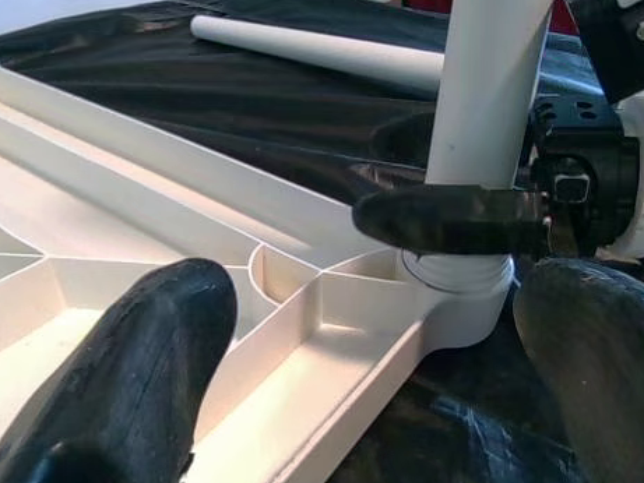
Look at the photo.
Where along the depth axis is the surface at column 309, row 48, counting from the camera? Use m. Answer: From the lens, the surface at column 309, row 48 is about 0.519 m away.
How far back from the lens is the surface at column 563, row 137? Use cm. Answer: The surface at column 563, row 137 sits 20.4 cm from the camera.
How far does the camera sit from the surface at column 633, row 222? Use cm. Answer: The surface at column 633, row 222 lies at roughly 20.6 cm from the camera.
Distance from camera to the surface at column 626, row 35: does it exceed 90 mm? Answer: Yep
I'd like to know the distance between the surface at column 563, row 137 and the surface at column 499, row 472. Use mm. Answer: The real-world distance between the surface at column 563, row 137 and the surface at column 499, row 472 is approximately 121 mm.
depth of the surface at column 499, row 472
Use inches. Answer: The surface at column 499, row 472 appears at a camera distance of 7.7 in.
